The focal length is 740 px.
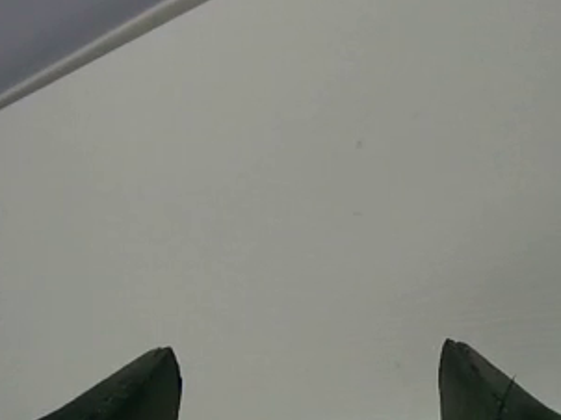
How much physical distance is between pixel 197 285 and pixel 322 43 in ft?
0.655

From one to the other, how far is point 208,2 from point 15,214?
28.4 cm

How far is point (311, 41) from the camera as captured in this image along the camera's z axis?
558 mm

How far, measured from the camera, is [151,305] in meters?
0.567

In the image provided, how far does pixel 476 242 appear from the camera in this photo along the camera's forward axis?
0.410 metres

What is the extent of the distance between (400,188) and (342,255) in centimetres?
5.6

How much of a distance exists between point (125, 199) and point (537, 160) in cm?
36.0

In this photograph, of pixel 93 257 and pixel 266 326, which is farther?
pixel 93 257

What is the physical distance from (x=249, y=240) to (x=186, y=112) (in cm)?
15.4

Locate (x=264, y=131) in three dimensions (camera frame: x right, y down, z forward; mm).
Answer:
(-11, -58, 556)

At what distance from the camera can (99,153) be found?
68.7 cm

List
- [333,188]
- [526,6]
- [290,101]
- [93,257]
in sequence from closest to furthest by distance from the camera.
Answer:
1. [526,6]
2. [333,188]
3. [290,101]
4. [93,257]

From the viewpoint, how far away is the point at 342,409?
42.8cm

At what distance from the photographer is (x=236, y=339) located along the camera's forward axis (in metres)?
0.501

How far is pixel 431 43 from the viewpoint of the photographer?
48.3 cm

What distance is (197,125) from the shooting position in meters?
0.610

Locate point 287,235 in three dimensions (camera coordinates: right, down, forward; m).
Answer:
(0.005, 0.018, 0.504)

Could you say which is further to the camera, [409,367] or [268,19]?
[268,19]

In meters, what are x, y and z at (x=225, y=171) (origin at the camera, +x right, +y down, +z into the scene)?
(-0.041, -0.028, 0.568)

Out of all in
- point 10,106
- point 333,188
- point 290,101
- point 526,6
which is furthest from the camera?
point 10,106

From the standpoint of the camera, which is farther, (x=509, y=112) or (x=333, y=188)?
(x=333, y=188)

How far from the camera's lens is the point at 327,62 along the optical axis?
1.767ft

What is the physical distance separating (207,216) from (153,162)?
3.74 inches
